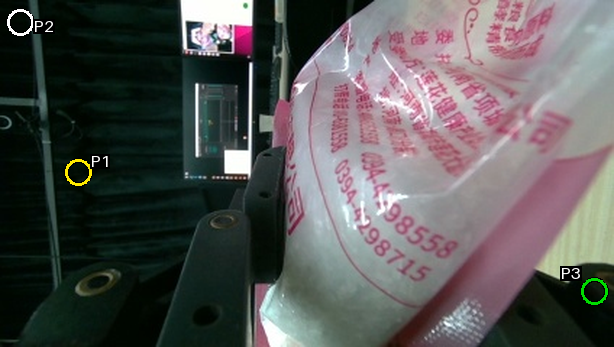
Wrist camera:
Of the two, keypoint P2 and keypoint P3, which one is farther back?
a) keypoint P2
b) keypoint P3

a)

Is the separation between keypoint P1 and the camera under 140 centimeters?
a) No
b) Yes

a)

